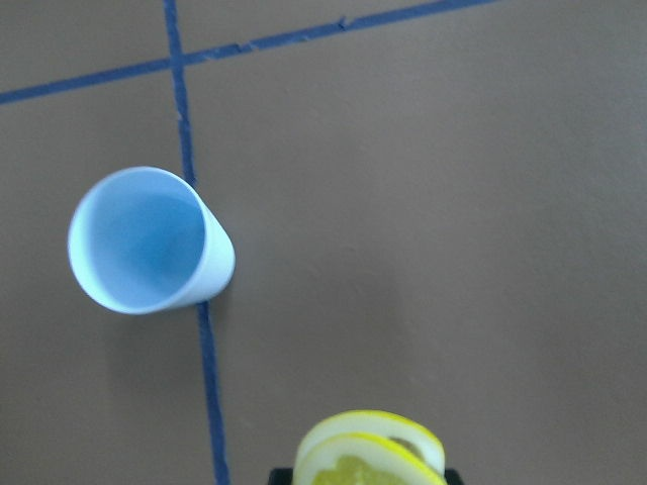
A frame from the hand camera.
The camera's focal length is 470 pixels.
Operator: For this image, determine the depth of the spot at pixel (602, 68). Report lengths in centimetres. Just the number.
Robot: 33
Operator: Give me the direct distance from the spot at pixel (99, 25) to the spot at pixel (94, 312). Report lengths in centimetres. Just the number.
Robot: 23
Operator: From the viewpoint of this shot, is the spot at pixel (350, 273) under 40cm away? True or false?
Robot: true
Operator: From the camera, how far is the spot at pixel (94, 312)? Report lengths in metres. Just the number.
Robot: 0.33
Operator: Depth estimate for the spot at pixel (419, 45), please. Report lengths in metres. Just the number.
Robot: 0.34
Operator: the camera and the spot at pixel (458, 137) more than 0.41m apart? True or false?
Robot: false
